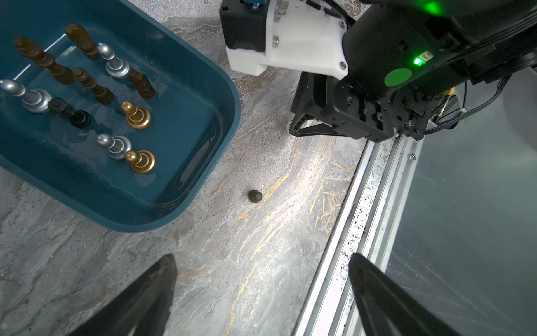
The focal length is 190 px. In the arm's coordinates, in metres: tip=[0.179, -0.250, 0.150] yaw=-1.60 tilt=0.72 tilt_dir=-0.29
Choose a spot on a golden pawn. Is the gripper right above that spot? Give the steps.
Golden pawn: at (138, 117)
Spot straight below the gripper: (240, 230)
Offset right in the picture ≈ -0.118 m
Offset up in the picture ≈ 0.119 m
Picture right, in the arm's axes = (cos(yaw), sin(yaw)) = (cos(-1.60), sin(-1.60)) = (-0.029, -1.000)
Picture up, in the arm's axes = (-sin(yaw), cos(yaw)) = (1.000, -0.029)
Move = offset right × picture right + offset up × picture up = -0.118 × (-0.029, -1.000) + 0.119 × (1.000, -0.029) = (0.122, 0.115) m
Target = tip + move = (0.179, -0.250) + (0.122, 0.115) = (0.301, -0.135) m
Length of the move = √(0.122² + 0.115²) = 0.168 m
Lined up (within 0.02 m)? 0.168 ≥ 0.02, so no
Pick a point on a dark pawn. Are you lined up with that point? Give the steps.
Dark pawn: at (79, 117)
Spot straight below the gripper: (240, 230)
Offset right in the picture ≈ -0.174 m
Offset up in the picture ≈ 0.114 m
Picture right, in the arm's axes = (cos(yaw), sin(yaw)) = (cos(-1.60), sin(-1.60)) = (-0.029, -1.000)
Picture up, in the arm's axes = (-sin(yaw), cos(yaw)) = (1.000, -0.029)
Move = offset right × picture right + offset up × picture up = -0.174 × (-0.029, -1.000) + 0.114 × (1.000, -0.029) = (0.119, 0.171) m
Target = tip + move = (0.179, -0.250) + (0.119, 0.171) = (0.298, -0.079) m
Length of the move = √(0.119² + 0.171²) = 0.208 m
Lined up (within 0.02 m)? 0.208 ≥ 0.02, so no
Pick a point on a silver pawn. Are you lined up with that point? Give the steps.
Silver pawn: at (118, 67)
Spot straight below the gripper: (240, 230)
Offset right in the picture ≈ -0.146 m
Offset up in the picture ≈ 0.174 m
Picture right, in the arm's axes = (cos(yaw), sin(yaw)) = (cos(-1.60), sin(-1.60)) = (-0.029, -1.000)
Picture up, in the arm's axes = (-sin(yaw), cos(yaw)) = (1.000, -0.029)
Move = offset right × picture right + offset up × picture up = -0.146 × (-0.029, -1.000) + 0.174 × (1.000, -0.029) = (0.178, 0.141) m
Target = tip + move = (0.179, -0.250) + (0.178, 0.141) = (0.357, -0.109) m
Length of the move = √(0.178² + 0.141²) = 0.227 m
Lined up (within 0.02 m)? 0.227 ≥ 0.02, so no
